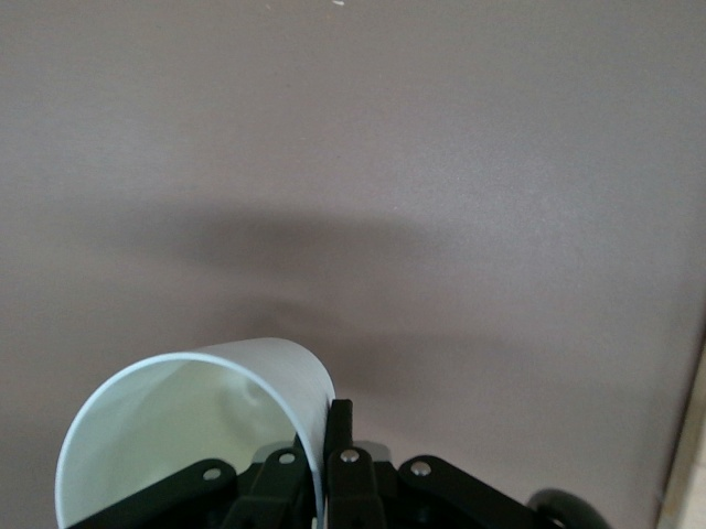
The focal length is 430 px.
1. Would the point at x=103, y=403 be more than 6.6 in from the camera in this shot? True or false?
false
2. Compare the depth of the point at x=386, y=73 and the point at x=27, y=341. Which is farther?
The farther one is the point at x=27, y=341.
3. How far back from the point at x=325, y=511 is the point at x=164, y=336 along the optical axis?
My estimate is 5.5 in.
4. need distance the point at x=216, y=366 to the point at x=499, y=454
About 6.7 in, straight-line.
5. Where along the depth axis is the point at x=216, y=366, counting from the camera?
The point at x=216, y=366 sits about 7.4 in away.
6. What's the distance from my viewpoint to the point at x=499, y=454?
Looks like 9.8 in.
7. What distance separates the point at x=386, y=73 from the point at x=325, y=511?
Close to 8.3 in.
8. The point at x=164, y=336 is how far from the point at x=103, y=403?
Straight line: 5.6 in.
